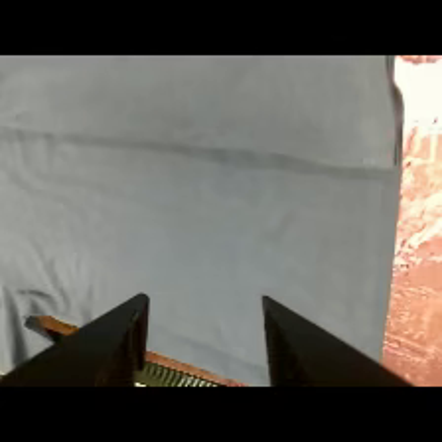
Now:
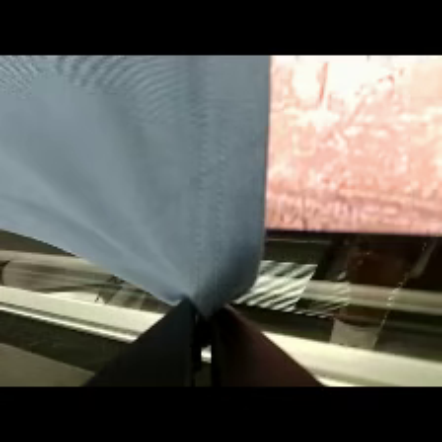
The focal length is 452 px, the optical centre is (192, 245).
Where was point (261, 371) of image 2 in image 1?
on the gripper
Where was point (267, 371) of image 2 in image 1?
on the gripper
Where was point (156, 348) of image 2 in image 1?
on the gripper
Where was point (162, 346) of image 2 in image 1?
on the gripper
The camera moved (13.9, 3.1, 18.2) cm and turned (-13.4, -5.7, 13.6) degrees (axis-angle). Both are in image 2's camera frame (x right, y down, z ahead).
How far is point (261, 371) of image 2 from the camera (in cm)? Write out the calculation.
Same point in image 1: it moves with the camera, so can't triangulate
Depth ≈ 13.2 cm
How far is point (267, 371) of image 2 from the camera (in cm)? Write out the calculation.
Same point in image 1: it moves with the camera, so can't triangulate
Depth ≈ 13.3 cm
